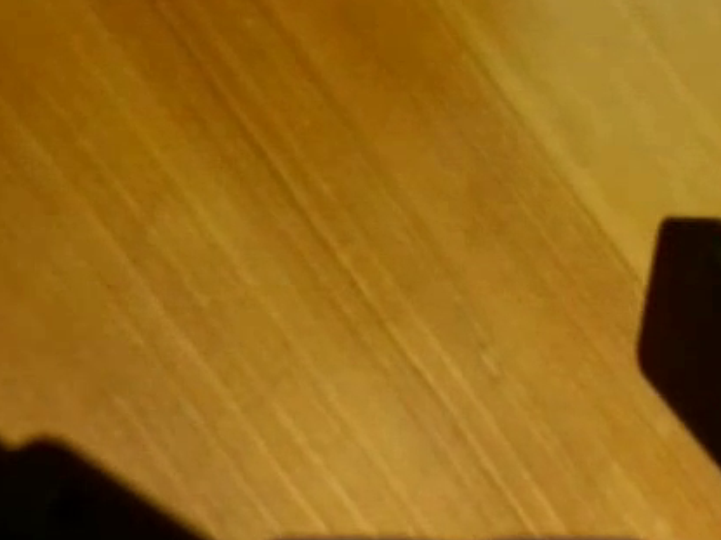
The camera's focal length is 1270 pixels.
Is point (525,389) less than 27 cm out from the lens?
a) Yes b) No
b)
